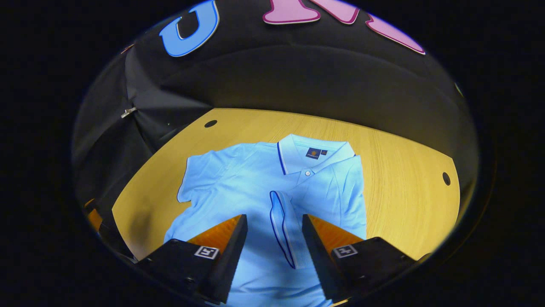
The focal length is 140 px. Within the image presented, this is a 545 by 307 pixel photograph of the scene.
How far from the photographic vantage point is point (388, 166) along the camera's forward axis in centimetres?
23.2

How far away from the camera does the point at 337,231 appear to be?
9.8 centimetres

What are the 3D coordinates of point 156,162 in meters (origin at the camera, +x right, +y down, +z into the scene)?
(-0.425, 0.024, 0.361)

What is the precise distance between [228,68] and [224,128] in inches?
8.99

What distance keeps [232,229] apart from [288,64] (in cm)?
37.2

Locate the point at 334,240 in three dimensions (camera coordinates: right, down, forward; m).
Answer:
(0.049, 0.076, 0.083)

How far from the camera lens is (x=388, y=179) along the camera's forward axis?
0.209 m

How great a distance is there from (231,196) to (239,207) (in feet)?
0.109

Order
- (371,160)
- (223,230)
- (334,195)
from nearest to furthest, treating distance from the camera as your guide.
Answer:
(223,230) < (334,195) < (371,160)

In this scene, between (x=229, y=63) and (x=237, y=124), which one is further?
(x=237, y=124)

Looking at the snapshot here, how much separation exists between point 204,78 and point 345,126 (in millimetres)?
520

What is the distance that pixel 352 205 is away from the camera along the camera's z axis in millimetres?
193

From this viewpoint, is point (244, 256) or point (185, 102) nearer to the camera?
point (244, 256)

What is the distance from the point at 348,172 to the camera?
0.247 metres

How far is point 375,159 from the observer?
25.6 cm

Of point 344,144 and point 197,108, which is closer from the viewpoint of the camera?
point 344,144

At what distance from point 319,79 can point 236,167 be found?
1.028 ft

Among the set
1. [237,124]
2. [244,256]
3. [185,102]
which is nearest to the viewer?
[244,256]

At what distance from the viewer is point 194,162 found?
12.68 inches

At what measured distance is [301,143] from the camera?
331 millimetres

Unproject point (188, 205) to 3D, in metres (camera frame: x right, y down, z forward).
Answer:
(-0.178, 0.117, 0.232)

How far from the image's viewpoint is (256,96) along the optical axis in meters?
0.421

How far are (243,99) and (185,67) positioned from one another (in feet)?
0.966
